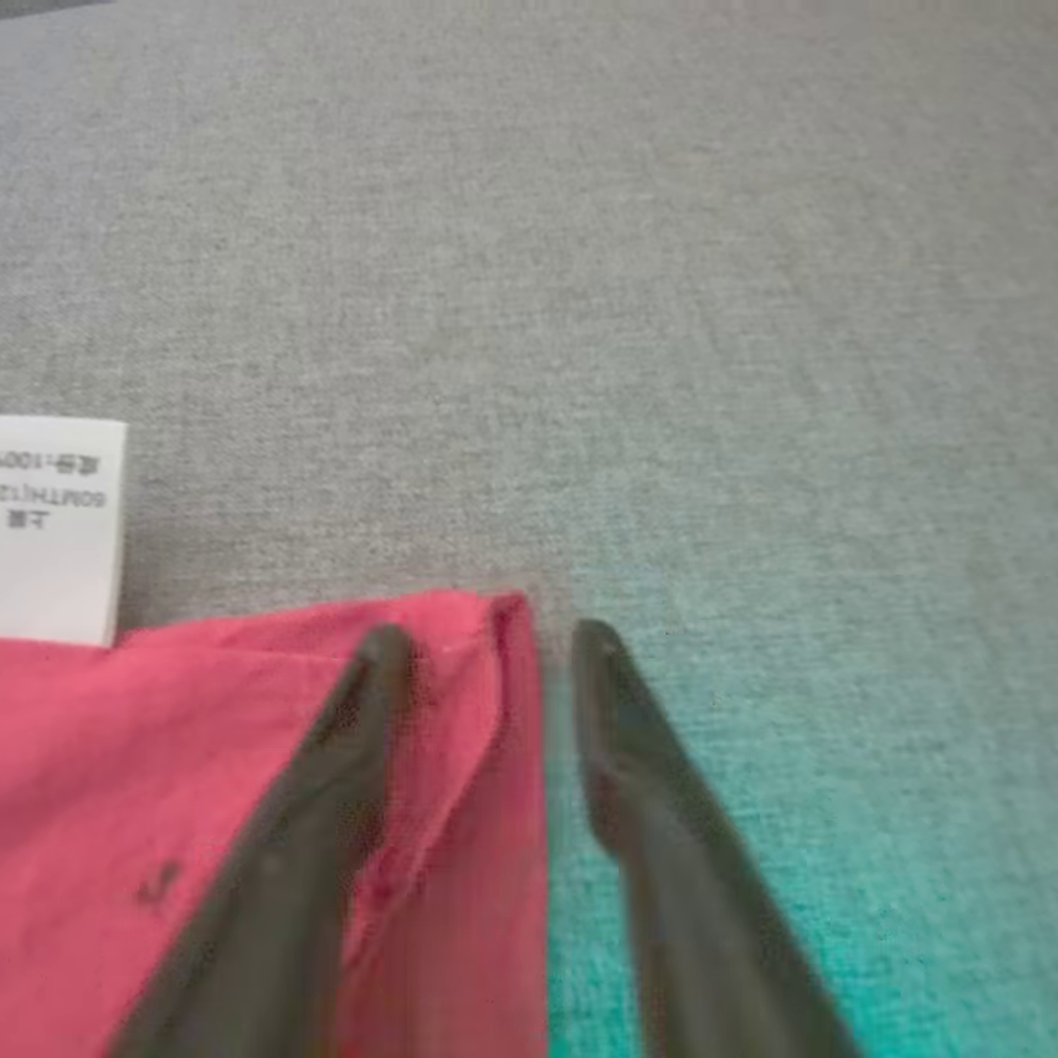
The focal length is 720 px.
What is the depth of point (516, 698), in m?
0.105
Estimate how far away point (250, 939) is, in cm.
6.5
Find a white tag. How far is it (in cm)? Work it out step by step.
Location: (22, 531)
Edges: (18, 638), (28, 416)
Span in the image = √((28 - 18)² + (638 - 416)²) = 222 px
Physical span ≈ 3.2 cm
Depth = focal length · physical span / span in the image = 720 · 3.2 / 222 = 10.4 cm
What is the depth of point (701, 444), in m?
0.122
